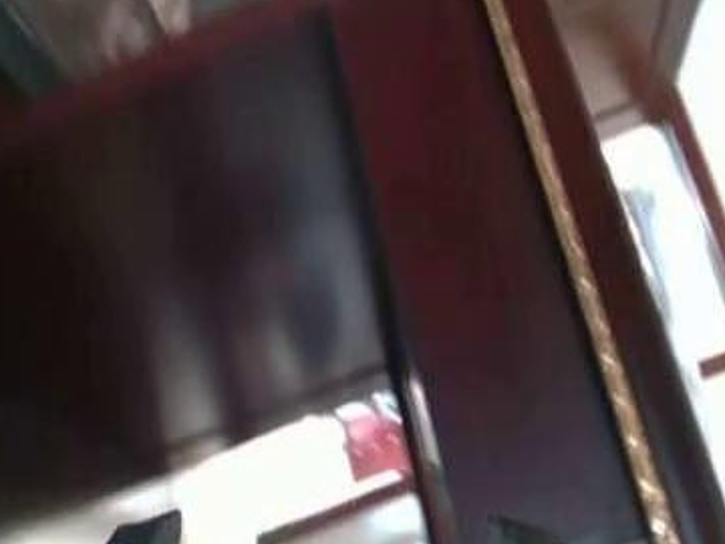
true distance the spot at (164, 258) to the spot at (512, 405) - 30 cm
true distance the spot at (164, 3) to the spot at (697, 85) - 283 cm
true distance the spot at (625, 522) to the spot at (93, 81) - 50 cm
